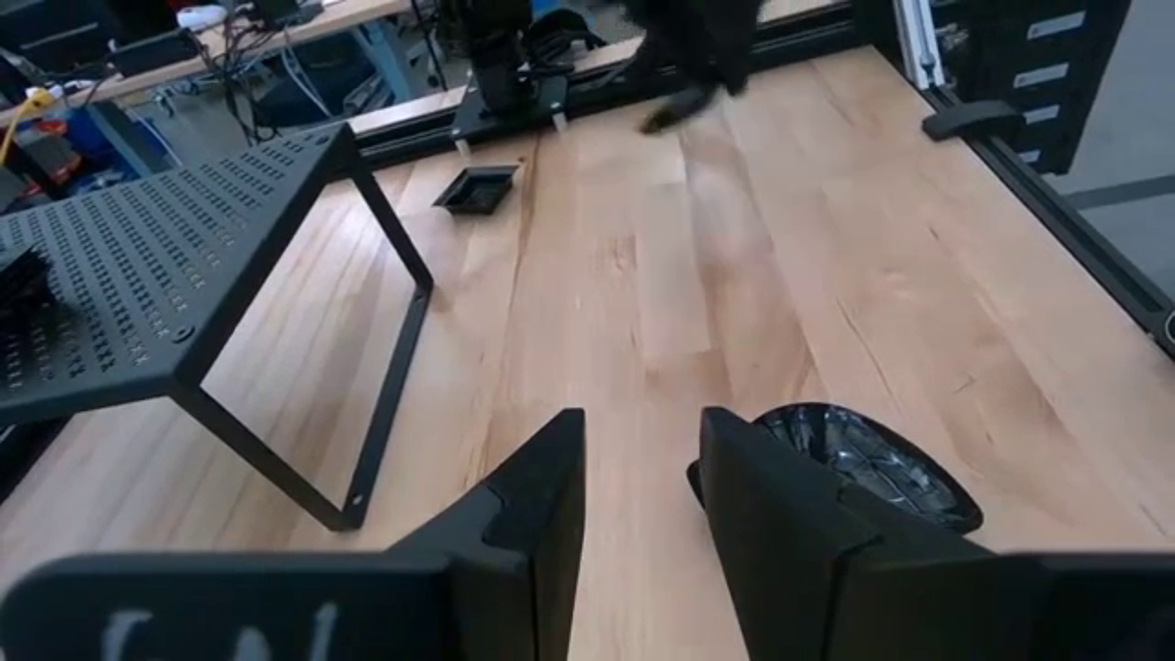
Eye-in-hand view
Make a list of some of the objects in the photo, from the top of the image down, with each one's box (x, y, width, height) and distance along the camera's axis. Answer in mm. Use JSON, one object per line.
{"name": "black perforated metal rack", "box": [0, 125, 433, 406], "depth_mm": 291}
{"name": "small black square tray", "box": [433, 165, 85, 50], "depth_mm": 546}
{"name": "black plastic bowl", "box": [753, 402, 231, 132], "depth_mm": 248}

